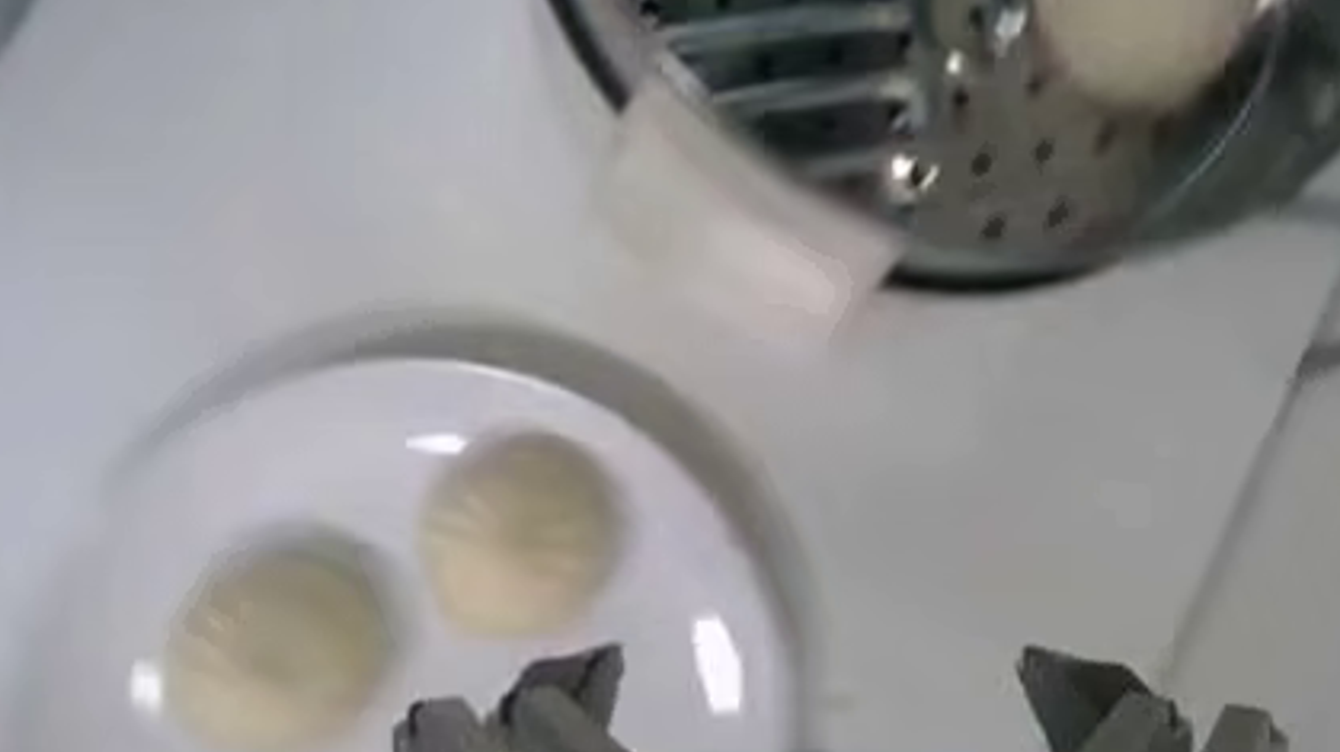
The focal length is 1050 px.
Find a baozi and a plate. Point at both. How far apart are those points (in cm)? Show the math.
Baozi: at (519, 532), depth: about 41.3 cm
Plate: at (385, 417), depth: about 41.0 cm
Gap in the image plane: about 6.9 cm
Depth gap = 41.3 - 41.0 = 0.3 cm
Total distance = sqrt(gap in the image plane^2 + depth gap^2) = sqrt(6.9^2 + 0.3^2) = 6.9 cm
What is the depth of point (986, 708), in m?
0.444
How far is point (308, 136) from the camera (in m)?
0.417
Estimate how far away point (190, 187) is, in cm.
40.8
